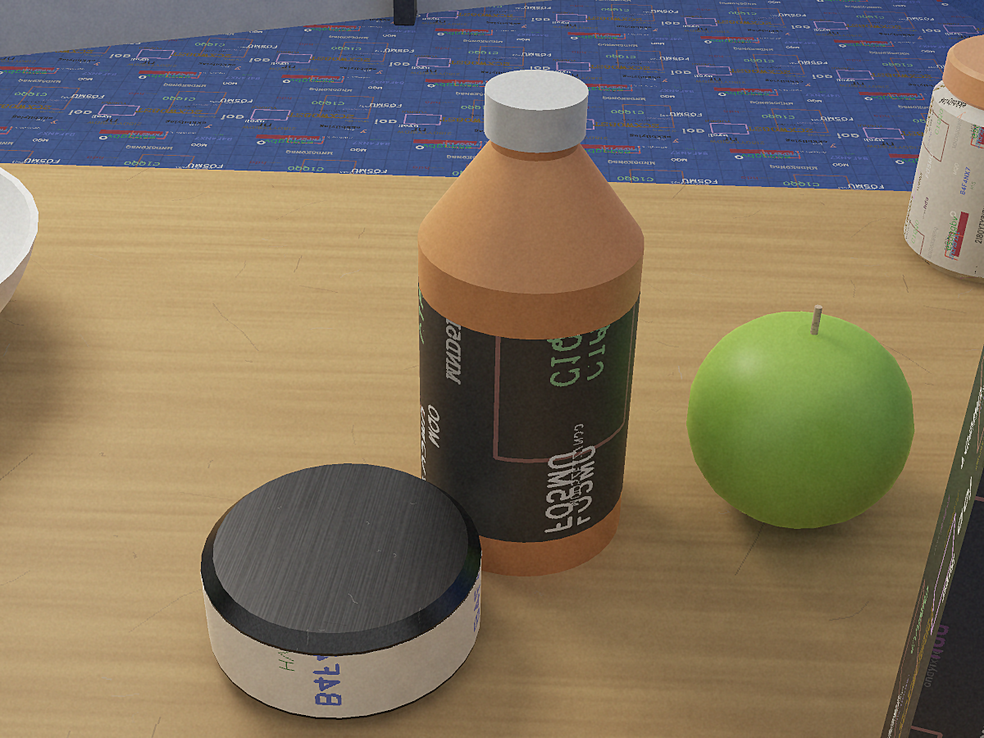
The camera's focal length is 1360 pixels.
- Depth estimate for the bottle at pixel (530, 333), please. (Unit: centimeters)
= 39.8
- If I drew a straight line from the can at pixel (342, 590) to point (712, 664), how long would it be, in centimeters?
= 11.8
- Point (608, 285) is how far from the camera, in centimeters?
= 39.8
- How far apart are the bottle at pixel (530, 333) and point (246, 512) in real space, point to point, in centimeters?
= 10.6
